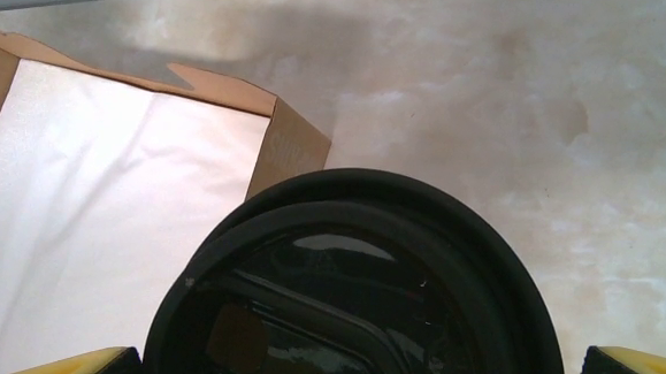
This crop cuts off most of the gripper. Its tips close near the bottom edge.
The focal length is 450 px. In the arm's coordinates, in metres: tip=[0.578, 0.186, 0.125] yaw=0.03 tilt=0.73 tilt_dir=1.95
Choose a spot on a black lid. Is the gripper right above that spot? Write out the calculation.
Black lid: at (352, 326)
Where the gripper would land: (364, 370)
Offset right in the image ≈ 0.002 m
Offset up in the image ≈ 0.009 m
Image right, in the arm's axes = (cos(yaw), sin(yaw)) = (cos(0.03), sin(0.03)) = (1.000, 0.030)
Image up, in the arm's axes = (-sin(yaw), cos(yaw)) = (-0.030, 1.000)
Move = offset right * image right + offset up * image up = 0.002 * (1.000, 0.030) + 0.009 * (-0.030, 1.000) = (0.002, 0.009) m
New position = tip + move = (0.578, 0.186) + (0.002, 0.009) = (0.580, 0.195) m
Length of the move = sqrt(0.002^2 + 0.009^2) = 0.009 m
Lined up (within 0.02 m)? 0.009 < 0.02, so yes
